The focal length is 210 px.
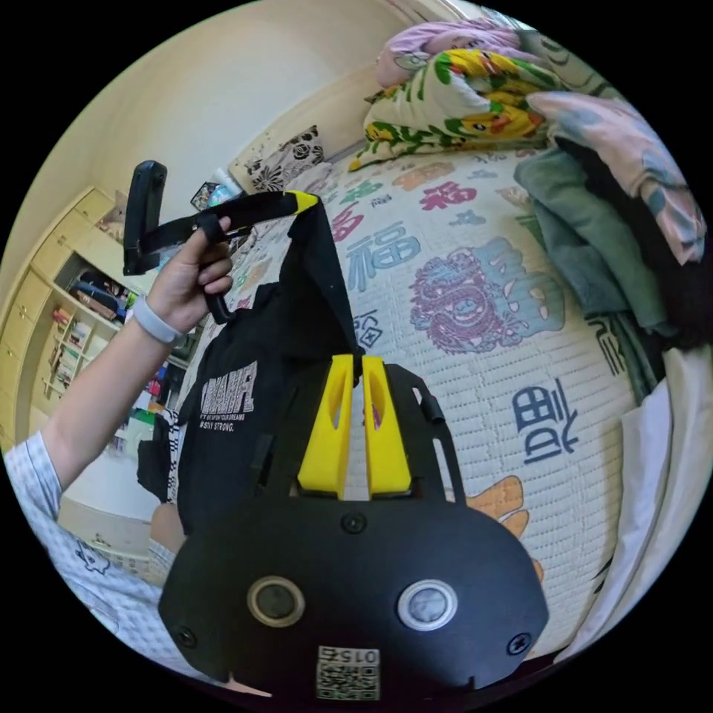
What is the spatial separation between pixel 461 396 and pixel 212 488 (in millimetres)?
538

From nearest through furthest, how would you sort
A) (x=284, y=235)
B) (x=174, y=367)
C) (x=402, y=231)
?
(x=402, y=231), (x=284, y=235), (x=174, y=367)

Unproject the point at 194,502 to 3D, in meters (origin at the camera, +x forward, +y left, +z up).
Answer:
(0.382, 0.444, -0.385)

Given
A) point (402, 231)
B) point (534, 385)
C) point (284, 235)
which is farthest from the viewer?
point (284, 235)

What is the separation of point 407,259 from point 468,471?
30.7cm

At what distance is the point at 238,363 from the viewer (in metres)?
0.48

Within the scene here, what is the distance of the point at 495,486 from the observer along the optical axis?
0.14m

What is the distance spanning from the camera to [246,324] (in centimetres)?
53.7

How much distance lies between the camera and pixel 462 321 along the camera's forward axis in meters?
0.22

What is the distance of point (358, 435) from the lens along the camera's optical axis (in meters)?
0.23

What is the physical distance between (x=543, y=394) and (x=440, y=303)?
0.16 meters

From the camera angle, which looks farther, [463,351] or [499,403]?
[463,351]

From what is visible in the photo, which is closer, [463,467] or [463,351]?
[463,467]

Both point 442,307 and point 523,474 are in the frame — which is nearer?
point 523,474

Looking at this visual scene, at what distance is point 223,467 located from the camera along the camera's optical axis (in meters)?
0.36

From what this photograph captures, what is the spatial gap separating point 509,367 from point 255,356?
461 millimetres

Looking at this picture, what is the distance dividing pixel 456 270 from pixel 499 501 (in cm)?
27.7

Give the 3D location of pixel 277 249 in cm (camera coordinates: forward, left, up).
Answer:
(74.0, 32.6, 44.9)

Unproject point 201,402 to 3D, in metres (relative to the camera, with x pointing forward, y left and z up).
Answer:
(0.545, 0.496, -0.130)

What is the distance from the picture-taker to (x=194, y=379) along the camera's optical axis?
2.313ft

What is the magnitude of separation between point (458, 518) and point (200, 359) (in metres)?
1.01

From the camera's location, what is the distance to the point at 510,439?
151 mm

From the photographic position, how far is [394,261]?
0.33 m
